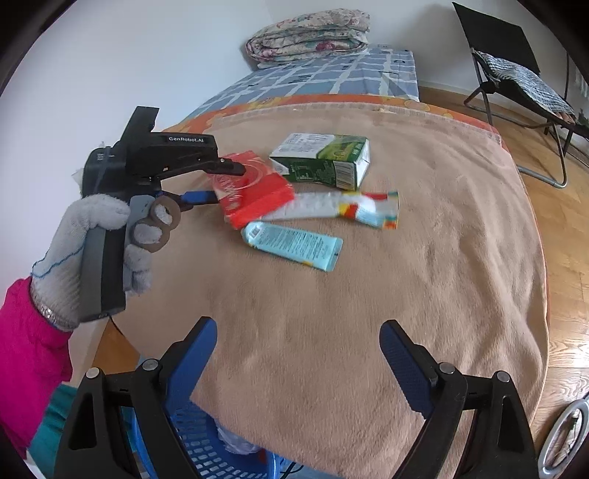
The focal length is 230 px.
1. what's the gap in depth from the point at <276, 380> to the point at <279, 298>
By about 36 mm.
2. If you stretched a string from the point at <455, 374> straight to the point at <276, 380>, how long would it be?
Roughly 149 mm.
3. Give me the depth of the point at <455, 374>.
62 mm or so.
4. What depth would a depth sensor at the camera report for the point at <307, 292>?
Looks like 206 mm.
5. Find the distance between the point at <118, 202> and the camera.
Maybe 134 mm.
6. what is distance of the point at <402, 376> to the camera
That's 82 mm.
